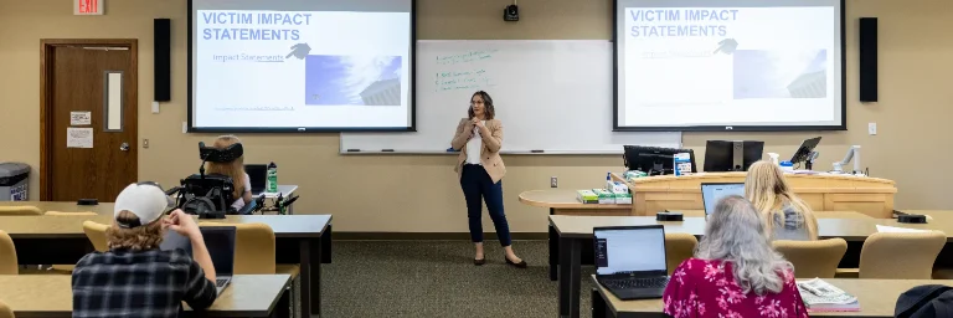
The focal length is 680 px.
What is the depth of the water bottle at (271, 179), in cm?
477.3
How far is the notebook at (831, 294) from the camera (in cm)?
209.4
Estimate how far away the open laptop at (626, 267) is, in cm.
245.7
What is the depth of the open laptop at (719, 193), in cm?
362.5
